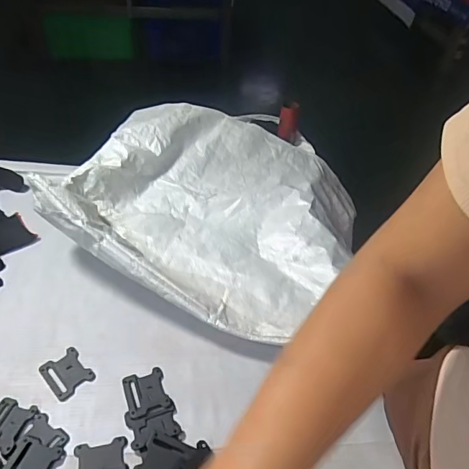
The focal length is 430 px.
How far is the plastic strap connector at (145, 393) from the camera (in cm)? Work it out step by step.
Opposite edges: (126, 413), (174, 404)
Physical size ≈ 5.3 cm
Size in the image = √((174 − 126)² + (413 − 404)²) = 49 px
Distance = focal length × physical size / size in the image = 430 × 5.3 / 49 = 46.5 cm
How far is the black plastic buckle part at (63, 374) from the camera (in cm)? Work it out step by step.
Opposite edges: (55, 396), (91, 369)
Physical size ≈ 5.0 cm
Size in the image = √((91 − 55)² + (396 − 369)²) = 45 px
Distance = focal length × physical size / size in the image = 430 × 5.0 / 45 = 47.8 cm
